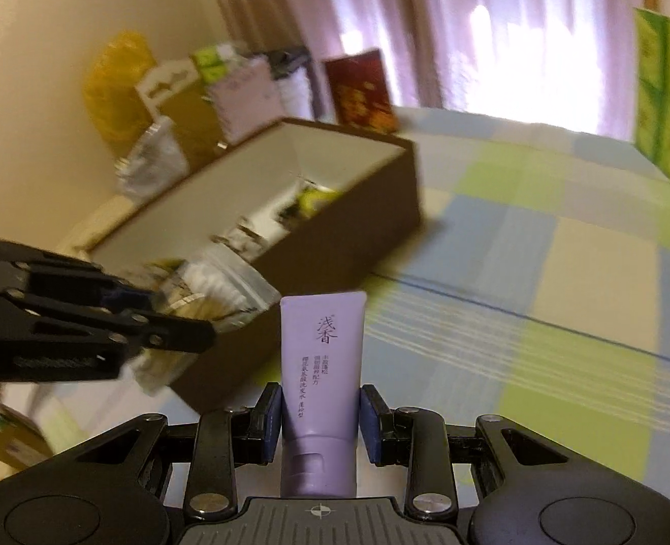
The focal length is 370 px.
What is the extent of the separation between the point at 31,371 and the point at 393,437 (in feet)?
0.405

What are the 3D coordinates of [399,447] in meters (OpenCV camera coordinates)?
(0.017, 0.046, 0.091)

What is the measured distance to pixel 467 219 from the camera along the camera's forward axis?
0.461 meters

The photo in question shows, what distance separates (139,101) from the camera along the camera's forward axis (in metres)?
1.302

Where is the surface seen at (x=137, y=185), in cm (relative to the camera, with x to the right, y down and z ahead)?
(-66.4, -30.5, 113.7)

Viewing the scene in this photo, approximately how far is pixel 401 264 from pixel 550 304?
0.176 m

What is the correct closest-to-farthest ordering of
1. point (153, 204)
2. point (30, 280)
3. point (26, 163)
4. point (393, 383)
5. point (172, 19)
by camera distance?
point (30, 280) → point (393, 383) → point (153, 204) → point (26, 163) → point (172, 19)

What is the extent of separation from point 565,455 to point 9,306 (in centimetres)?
19.3

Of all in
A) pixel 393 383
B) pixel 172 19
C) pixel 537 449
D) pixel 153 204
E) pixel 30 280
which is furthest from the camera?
pixel 172 19

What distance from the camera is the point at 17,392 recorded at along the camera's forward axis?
56.0cm

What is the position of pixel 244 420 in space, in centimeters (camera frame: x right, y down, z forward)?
(-2.5, 4.1, 9.7)

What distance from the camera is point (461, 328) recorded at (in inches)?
13.88

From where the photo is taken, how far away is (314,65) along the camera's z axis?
5.358 feet

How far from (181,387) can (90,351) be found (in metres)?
0.200

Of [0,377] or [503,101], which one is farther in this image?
[503,101]

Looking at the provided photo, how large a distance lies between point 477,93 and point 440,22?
34.7cm

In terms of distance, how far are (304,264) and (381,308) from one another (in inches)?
3.94

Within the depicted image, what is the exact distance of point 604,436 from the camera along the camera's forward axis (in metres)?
0.235

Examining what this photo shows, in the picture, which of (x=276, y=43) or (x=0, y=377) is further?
(x=276, y=43)

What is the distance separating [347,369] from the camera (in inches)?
5.34

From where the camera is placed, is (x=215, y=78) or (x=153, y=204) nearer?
(x=153, y=204)

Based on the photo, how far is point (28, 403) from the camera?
53.4 cm

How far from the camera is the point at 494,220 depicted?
447 millimetres
